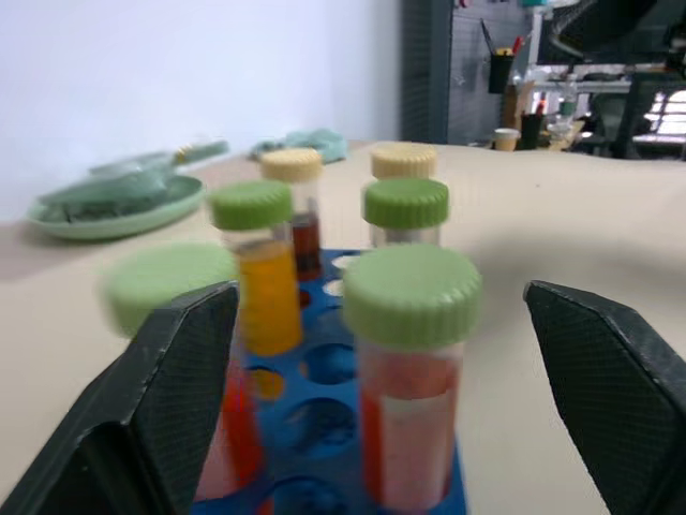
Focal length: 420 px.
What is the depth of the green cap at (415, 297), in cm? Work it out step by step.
Real size ≈ 3.4 cm
Opposite edges: (343, 297), (480, 297)
Apparent size = 480 − 343 = 137 px
Depth = focal length × real size / apparent size = 420 × 3.4 / 137 = 10.4 cm
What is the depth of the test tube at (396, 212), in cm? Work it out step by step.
Real size ≈ 3.3 cm
Opposite edges: (363, 212), (448, 212)
Apparent size = 448 − 363 = 85 px
Depth = focal length × real size / apparent size = 420 × 3.3 / 85 = 16.3 cm
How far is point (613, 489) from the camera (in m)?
0.070
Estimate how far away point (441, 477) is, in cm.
12.8
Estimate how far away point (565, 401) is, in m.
0.085
